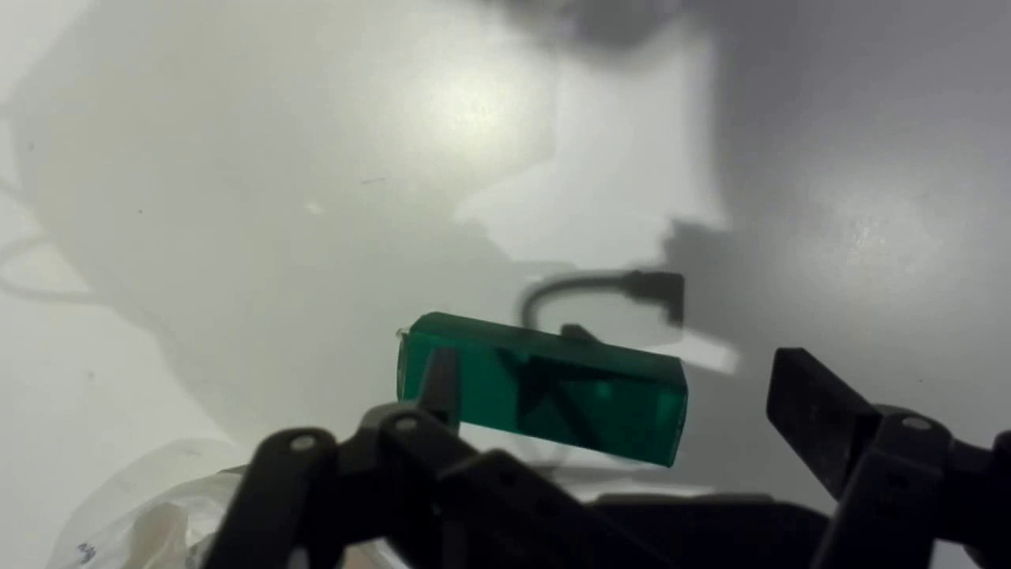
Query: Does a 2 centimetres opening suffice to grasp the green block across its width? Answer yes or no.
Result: No.
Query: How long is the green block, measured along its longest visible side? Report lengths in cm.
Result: 11.4 centimetres.
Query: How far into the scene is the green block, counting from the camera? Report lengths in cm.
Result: 22.7 centimetres.
